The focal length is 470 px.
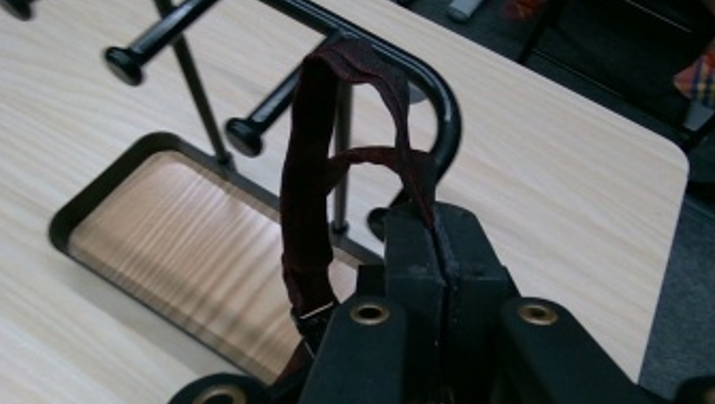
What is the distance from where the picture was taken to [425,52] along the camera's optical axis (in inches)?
16.32

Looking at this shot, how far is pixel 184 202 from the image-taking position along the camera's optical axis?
0.317 meters

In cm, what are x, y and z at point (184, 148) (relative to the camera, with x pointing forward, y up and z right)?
(32.5, 3.6, -11.7)

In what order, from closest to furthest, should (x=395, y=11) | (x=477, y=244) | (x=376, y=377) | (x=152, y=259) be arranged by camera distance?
1. (x=376, y=377)
2. (x=477, y=244)
3. (x=152, y=259)
4. (x=395, y=11)

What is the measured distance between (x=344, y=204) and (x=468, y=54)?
9.14 inches

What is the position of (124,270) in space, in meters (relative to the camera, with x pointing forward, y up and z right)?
(0.293, -0.042, -0.142)

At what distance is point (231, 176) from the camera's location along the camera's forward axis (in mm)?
315

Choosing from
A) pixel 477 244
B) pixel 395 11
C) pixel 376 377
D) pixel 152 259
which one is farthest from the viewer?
pixel 395 11

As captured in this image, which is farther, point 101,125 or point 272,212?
point 101,125

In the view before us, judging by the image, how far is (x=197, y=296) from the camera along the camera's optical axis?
0.288 metres

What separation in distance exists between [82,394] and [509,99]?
0.371 meters

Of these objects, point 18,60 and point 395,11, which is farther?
point 395,11

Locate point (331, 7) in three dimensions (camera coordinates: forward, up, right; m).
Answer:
(0.432, 0.179, -0.023)

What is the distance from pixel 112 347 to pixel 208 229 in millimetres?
87

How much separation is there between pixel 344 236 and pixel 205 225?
93mm

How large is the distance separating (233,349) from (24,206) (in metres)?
0.172

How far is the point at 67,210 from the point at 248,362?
14.2cm

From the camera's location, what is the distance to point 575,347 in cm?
6.2

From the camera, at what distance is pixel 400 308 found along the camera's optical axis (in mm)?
73

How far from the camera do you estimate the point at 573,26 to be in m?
1.391

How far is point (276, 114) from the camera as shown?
0.385 feet

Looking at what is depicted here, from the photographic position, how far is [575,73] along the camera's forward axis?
1295 millimetres

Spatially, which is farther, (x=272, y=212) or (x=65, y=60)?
(x=65, y=60)
